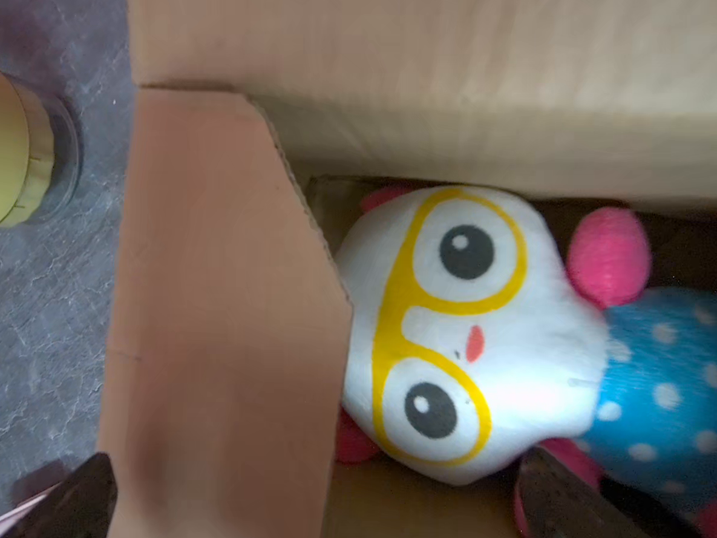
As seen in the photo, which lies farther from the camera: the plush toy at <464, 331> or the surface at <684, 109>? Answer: The plush toy at <464, 331>
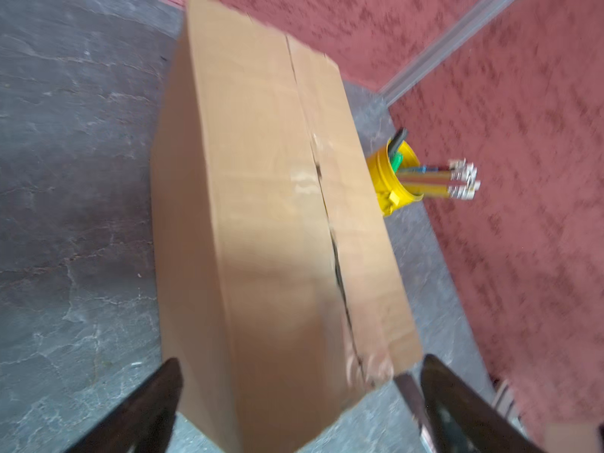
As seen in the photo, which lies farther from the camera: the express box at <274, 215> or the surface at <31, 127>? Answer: The surface at <31, 127>
